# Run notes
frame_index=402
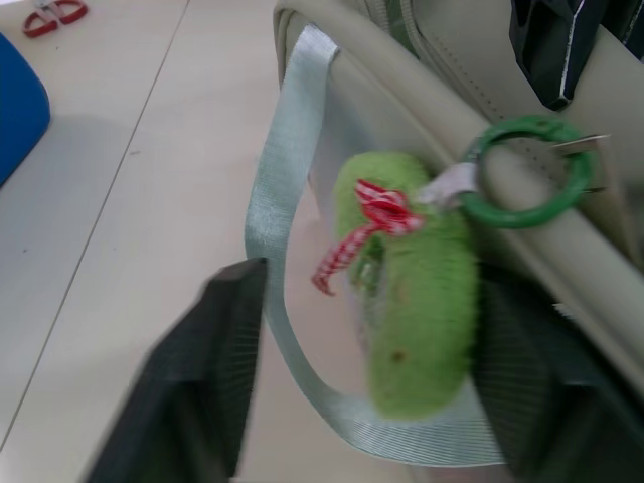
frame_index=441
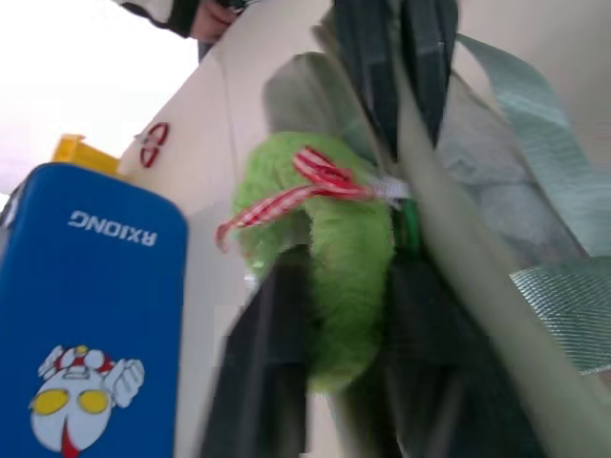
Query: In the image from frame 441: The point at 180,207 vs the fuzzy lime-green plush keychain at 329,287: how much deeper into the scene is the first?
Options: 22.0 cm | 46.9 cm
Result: 46.9 cm
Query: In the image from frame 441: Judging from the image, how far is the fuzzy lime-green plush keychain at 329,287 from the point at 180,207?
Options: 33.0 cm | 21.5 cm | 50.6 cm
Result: 50.6 cm
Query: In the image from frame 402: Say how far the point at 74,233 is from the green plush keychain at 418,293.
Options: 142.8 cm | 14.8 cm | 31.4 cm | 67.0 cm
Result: 31.4 cm
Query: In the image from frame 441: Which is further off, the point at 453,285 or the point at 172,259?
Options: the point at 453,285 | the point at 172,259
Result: the point at 172,259
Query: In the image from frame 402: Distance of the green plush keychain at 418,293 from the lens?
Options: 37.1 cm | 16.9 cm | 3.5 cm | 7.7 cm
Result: 7.7 cm
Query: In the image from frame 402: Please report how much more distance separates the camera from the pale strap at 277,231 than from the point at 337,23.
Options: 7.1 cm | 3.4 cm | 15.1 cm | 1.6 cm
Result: 3.4 cm
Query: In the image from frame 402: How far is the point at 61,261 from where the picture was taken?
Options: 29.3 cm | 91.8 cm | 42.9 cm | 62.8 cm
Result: 29.3 cm
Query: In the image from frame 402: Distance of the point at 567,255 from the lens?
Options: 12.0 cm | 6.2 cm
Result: 6.2 cm
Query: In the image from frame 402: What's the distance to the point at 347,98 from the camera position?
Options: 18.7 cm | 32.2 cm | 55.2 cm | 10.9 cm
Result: 10.9 cm
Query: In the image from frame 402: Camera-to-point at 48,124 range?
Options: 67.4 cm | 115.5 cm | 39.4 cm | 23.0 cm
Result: 39.4 cm
